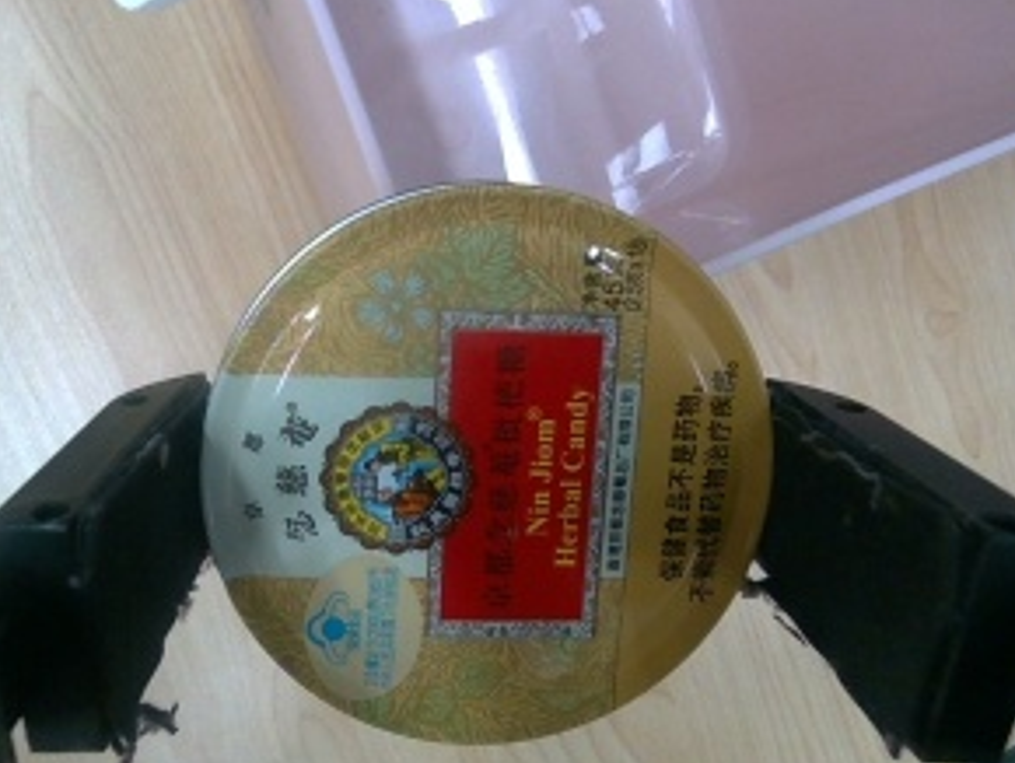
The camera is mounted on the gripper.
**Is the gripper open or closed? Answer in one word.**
Open

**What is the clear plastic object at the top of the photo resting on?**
a light wood-grain surface

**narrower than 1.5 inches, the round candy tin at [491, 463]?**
no

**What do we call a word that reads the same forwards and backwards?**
A word that reads the same in both directions is called a palindrome.

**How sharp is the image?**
The image is somewhat soft and blurry, so the smallest print is hard to read.

